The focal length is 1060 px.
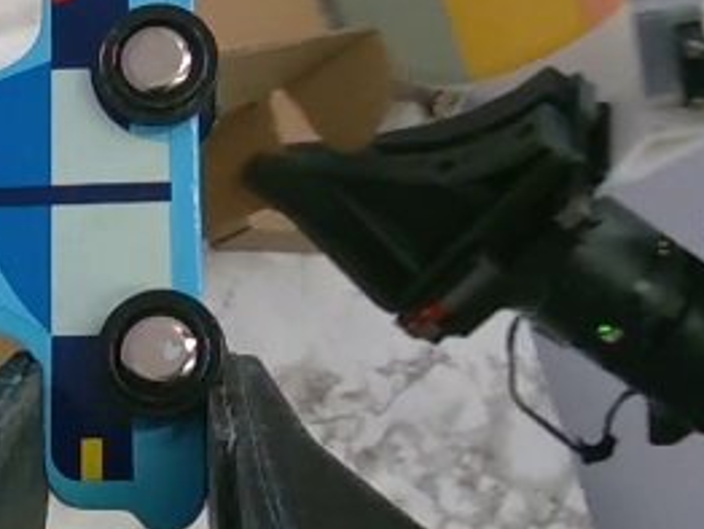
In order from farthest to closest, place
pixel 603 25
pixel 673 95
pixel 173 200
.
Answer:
pixel 603 25
pixel 673 95
pixel 173 200

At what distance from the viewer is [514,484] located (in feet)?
2.606

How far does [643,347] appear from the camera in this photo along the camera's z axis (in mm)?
409

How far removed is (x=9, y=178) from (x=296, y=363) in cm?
48.4

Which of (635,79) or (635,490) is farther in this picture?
(635,490)

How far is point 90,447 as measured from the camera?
132 millimetres

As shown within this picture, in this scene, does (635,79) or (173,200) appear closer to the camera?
(173,200)

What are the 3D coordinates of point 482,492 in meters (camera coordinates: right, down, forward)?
(0.086, 0.156, 0.748)

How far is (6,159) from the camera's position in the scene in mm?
136

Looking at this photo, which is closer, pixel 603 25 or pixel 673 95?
pixel 673 95

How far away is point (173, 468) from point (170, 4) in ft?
0.199

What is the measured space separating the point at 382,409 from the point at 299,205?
0.285 meters

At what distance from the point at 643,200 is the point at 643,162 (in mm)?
550

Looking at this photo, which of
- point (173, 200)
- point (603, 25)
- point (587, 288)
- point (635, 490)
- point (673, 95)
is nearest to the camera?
point (173, 200)

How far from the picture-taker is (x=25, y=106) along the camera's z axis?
138 mm

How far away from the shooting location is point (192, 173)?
5.44 inches

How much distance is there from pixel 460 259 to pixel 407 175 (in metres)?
0.037

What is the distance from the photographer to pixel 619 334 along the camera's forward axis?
1.338ft

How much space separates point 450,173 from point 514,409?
1.573 ft

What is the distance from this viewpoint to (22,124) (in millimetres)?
137

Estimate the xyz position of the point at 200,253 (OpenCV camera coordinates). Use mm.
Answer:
(-20, -1, 137)

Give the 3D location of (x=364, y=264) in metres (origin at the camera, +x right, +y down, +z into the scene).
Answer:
(0.003, 0.000, 0.419)

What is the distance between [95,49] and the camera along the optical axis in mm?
140
